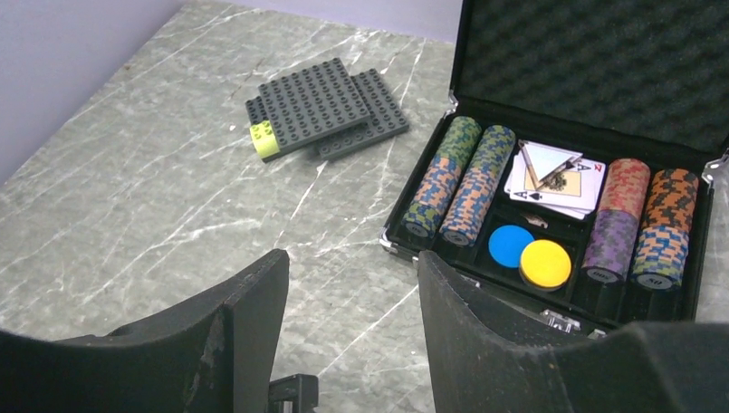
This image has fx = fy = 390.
how far is it the small green brick located at (x=265, y=138) to the surface at (x=720, y=28) Answer: It's about 0.506 meters.
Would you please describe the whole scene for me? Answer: An open black case sits on a grey, marble-patterned surface, holding rows of colourful poker chips, some playing cards, and a blue and a yellow disc. To its left are dark grey studded plates with a small yellow-green brick at one corner. Two dark gripper fingers reach in from the bottom of the view.
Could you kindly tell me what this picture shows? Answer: It shows a gripper's view of a marble-patterned surface with an open case of poker chips and cards on the right and some dark studded plates further left.
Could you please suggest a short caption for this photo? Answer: Open poker set and studded plates
If I drew a straight line from the yellow disc located at (x=545, y=264) to the surface at (x=442, y=217), how long would it be? Answer: That's roughly 0.117 meters.
